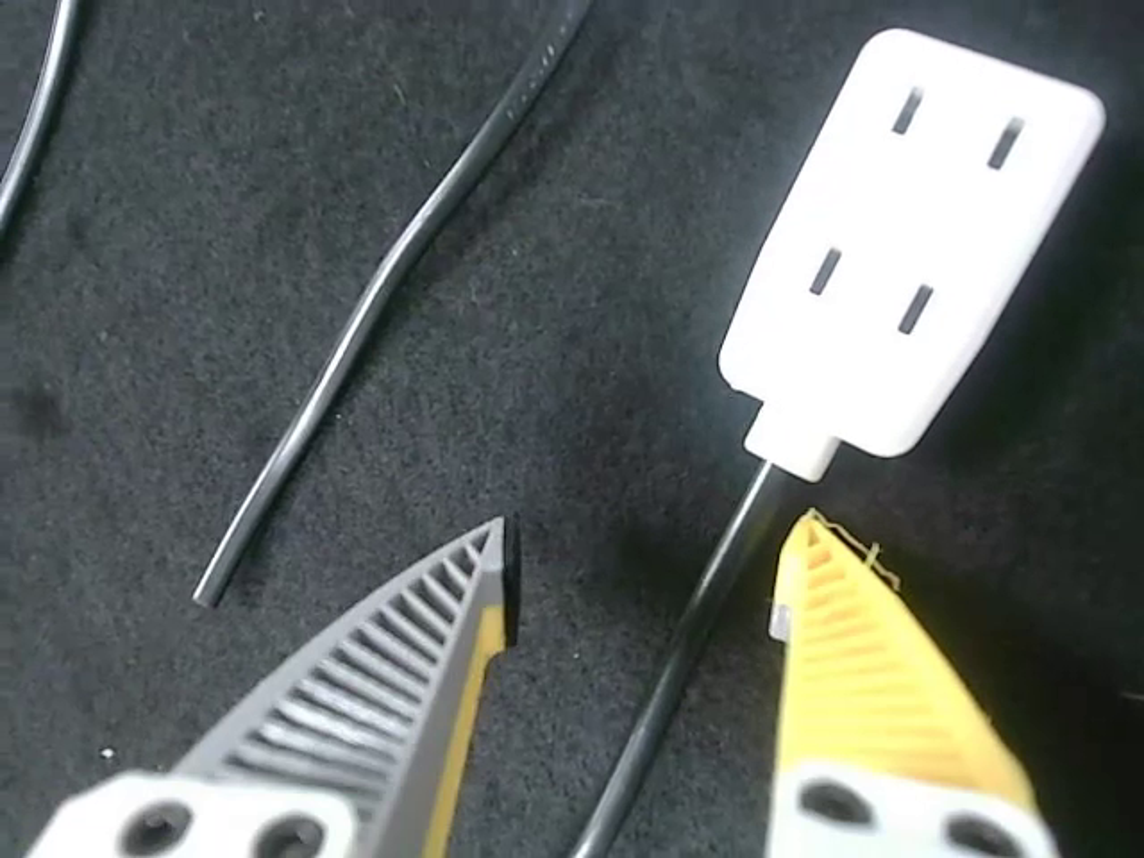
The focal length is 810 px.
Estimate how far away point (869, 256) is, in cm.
10.5
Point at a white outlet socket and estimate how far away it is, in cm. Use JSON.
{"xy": [912, 235], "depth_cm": 10.3}
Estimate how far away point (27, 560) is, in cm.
17.9
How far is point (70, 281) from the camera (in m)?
0.174
